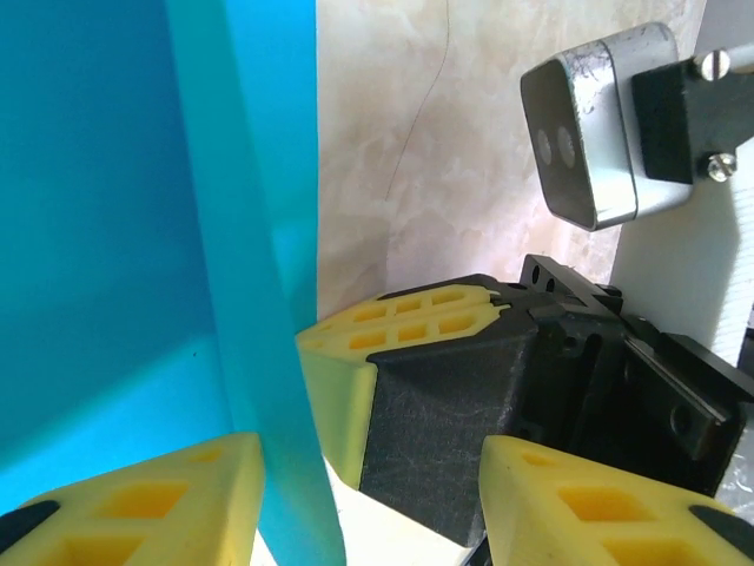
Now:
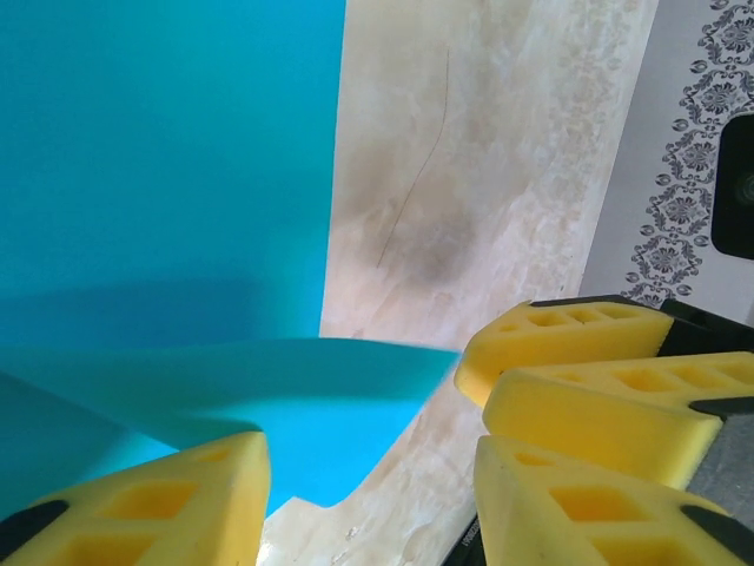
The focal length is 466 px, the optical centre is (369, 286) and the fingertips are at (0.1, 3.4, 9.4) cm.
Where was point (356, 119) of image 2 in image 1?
[339, 43]
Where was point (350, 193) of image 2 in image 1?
[342, 122]
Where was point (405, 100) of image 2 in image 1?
[398, 22]
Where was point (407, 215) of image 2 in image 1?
[414, 144]
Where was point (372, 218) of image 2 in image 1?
[373, 148]
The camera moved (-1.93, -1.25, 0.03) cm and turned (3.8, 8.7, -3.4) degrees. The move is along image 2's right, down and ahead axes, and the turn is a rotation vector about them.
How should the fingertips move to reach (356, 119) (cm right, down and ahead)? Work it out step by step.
Same point in image 1: (339, 43)
Lens distortion: small
With the camera's turn undone = (339, 43) rotated by (-3.8, -8.7, 3.4) degrees = (282, 74)
Parallax in x = 282 - 356 = -74 px
Pixels from centre = 282 - 369 = -87 px
Depth = (focal length * move right - pixels from centre * move ahead) / parallax = (466 * (-1.93) - (-87) * 0.03) / (-74) = (-899.38 - (-2.61)) / (-74) = -896.77 / (-74) = 12.1 cm
Right of the camera = (x - centre x) * depth / focal length = (356 - 369) * 12.1 / 466 = -0.3 cm
Down from the camera = (y - centre y) * depth / focal length = (119 - 286) * 12.1 / 466 = -4.3 cm
From the fingertips = (right, down, depth) - fingertips = (-0.3, -4.3, 12.1) - (0.1, 3.4, 9.4) = (-0.4, -7.7, 2.7) cm
Would the fingertips close on that exact spot? no
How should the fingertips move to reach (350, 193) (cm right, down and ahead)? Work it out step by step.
Same point in image 1: (342, 122)
Lens distortion: small
With the camera's turn undone = (342, 122) rotated by (-3.8, -8.7, 3.4) degrees = (280, 150)
Parallax in x = 280 - 350 = -70 px
Pixels from centre = 280 - 369 = -89 px
Depth = (focal length * move right - pixels from centre * move ahead) / parallax = (466 * (-1.93) - (-89) * 0.03) / (-70) = (-899.38 - (-2.67)) / (-70) = -896.71 / (-70) = 12.8 cm
Right of the camera = (x - centre x) * depth / focal length = (350 - 369) * 12.8 / 466 = -0.5 cm
Down from the camera = (y - centre y) * depth / focal length = (193 - 286) * 12.8 / 466 = -2.6 cm
From the fingertips = (right, down, depth) - fingertips = (-0.5, -2.6, 12.8) - (0.1, 3.4, 9.4) = (-0.6, -6.0, 3.4) cm
Would the fingertips close on that exact spot? no
